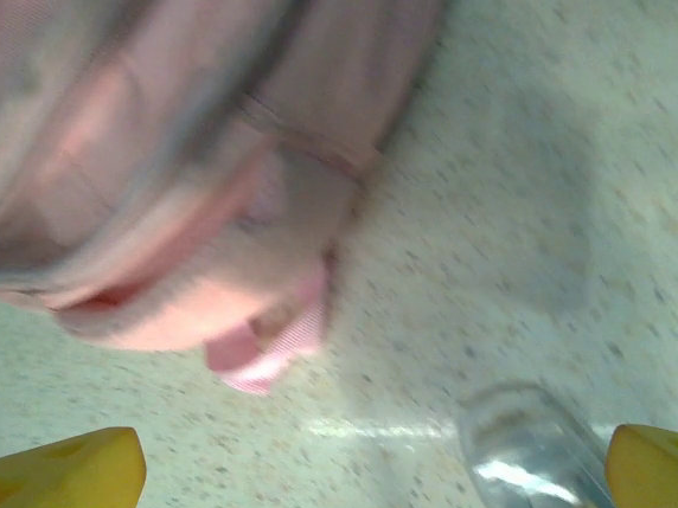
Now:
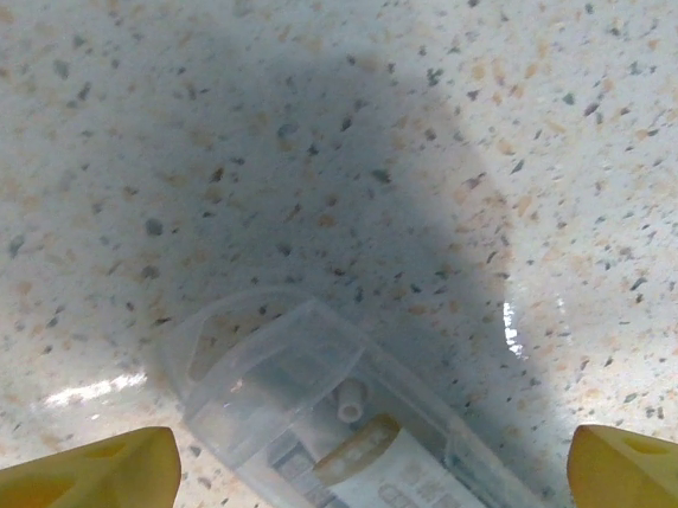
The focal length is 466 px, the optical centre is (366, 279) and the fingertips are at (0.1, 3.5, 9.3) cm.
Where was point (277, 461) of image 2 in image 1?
out of view
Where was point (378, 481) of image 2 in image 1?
out of view
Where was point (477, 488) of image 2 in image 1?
out of view
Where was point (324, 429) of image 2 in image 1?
[548, 500]
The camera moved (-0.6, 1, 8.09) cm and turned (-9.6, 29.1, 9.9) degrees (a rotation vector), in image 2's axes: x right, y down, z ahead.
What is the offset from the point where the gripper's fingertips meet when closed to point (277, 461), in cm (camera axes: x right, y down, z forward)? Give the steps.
Same point in image 1: out of view, so can't triangulate
Estimated depth ≈ 10.5 cm
Right of the camera = (x - centre x) · depth / focal length = (277 - 366) · 10.5 / 466 = -2.0 cm
Down from the camera = (y - centre y) · depth / focal length = (461 - 279) · 10.5 / 466 = 4.1 cm
From the fingertips = (right, down, depth) - fingertips = (-2.0, 4.1, 10.5) - (0.1, 3.5, 9.3) = (-2.1, 0.6, 1.2) cm
If I closed now, would that point be between the fingertips? maybe
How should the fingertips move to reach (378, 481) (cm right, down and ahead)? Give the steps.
Same point in image 1: out of view, so can't triangulate
Estimated depth ≈ 10.2 cm
Right of the camera = (x - centre x) · depth / focal length = (378 - 366) · 10.2 / 466 = 0.3 cm
Down from the camera = (y - centre y) · depth / focal length = (481 - 279) · 10.2 / 466 = 4.4 cm
From the fingertips = (right, down, depth) - fingertips = (0.3, 4.4, 10.2) - (0.1, 3.5, 9.3) = (0.2, 0.9, 0.9) cm
If I closed now, would that point be between the fingertips? maybe
